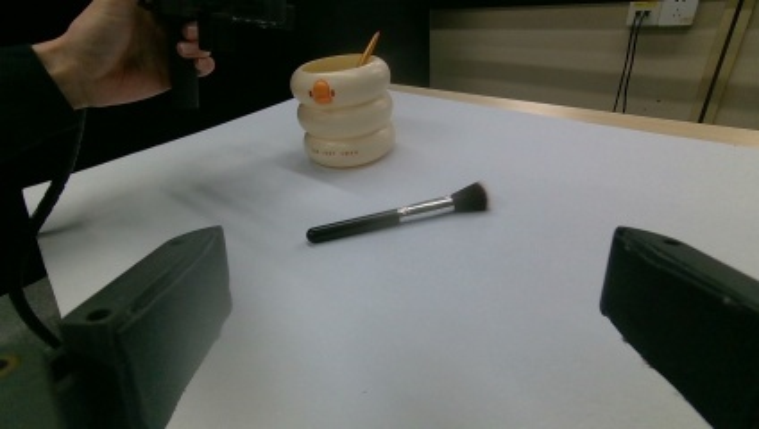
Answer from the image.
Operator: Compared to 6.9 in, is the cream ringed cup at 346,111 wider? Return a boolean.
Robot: False
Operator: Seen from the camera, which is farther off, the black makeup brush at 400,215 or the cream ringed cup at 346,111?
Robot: Probably the cream ringed cup.
